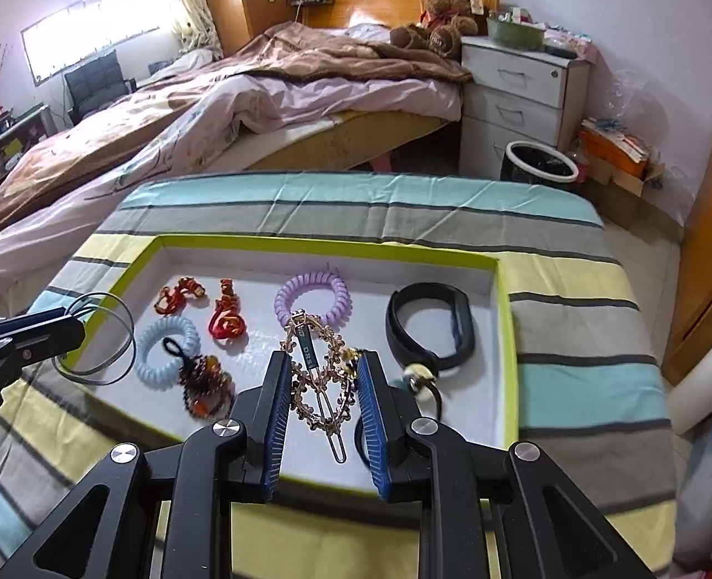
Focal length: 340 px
What distance separates the gold beaded hair clip near (318, 377) from the camera? I need it in cm. Return JSON.
Answer:
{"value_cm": 13.1}
What's nearer the camera in this picture, the bed near (212, 99) or the striped cloth near (379, 210)? Return JSON.
Answer:
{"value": "striped cloth"}
How far from the camera would you say the spot at pixel (237, 109) is? I need it in cm. Return JSON.
Answer:
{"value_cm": 67.2}
How far does the spot at pixel (430, 271) lie from the point of view of this shot? I need it in cm. Return JSON.
Answer:
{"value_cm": 22.9}
Determine the distance from the bed near (212, 99) to the gold beaded hair clip near (318, 377). I need it in cm. Return JSON.
Answer:
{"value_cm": 73.6}
Hey, which is nearer the camera, the spot at pixel (451, 12) or the spot at pixel (50, 216)? Return JSON.
Answer:
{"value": "spot at pixel (50, 216)"}
Quick one: depth of the spot at pixel (101, 331)? I need it in cm. Return JSON.
Answer:
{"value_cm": 20.7}
Which is more close to camera, the spot at pixel (47, 205) or the spot at pixel (161, 226)? Return JSON.
Answer:
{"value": "spot at pixel (161, 226)"}
